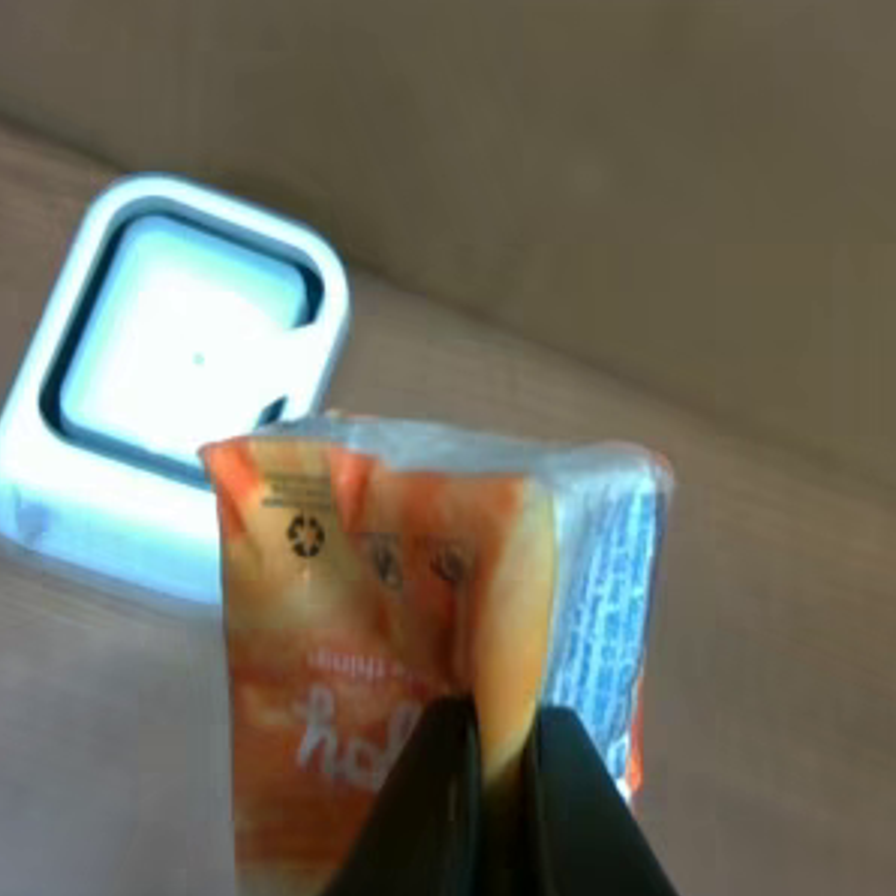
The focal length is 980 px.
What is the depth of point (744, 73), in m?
0.300
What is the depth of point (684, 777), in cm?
38.7
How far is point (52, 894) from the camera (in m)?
0.309
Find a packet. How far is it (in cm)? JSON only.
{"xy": [440, 551], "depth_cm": 9.0}
